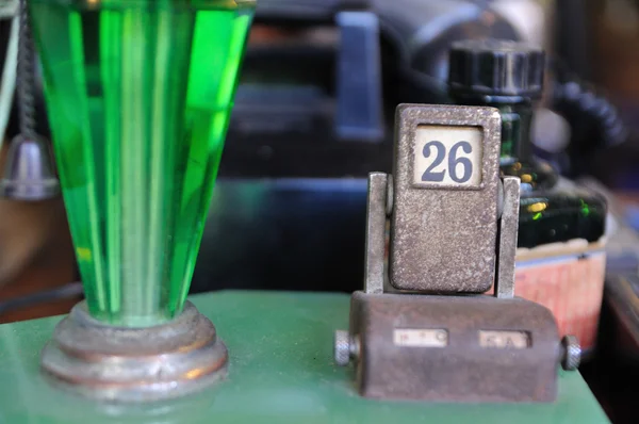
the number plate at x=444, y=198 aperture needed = 3.4 centimeters
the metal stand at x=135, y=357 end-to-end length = 6.1 centimeters
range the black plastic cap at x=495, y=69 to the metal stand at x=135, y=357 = 17.6 centimeters
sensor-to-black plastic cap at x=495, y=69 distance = 48.1 centimeters
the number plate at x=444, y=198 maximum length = 6.2 centimeters
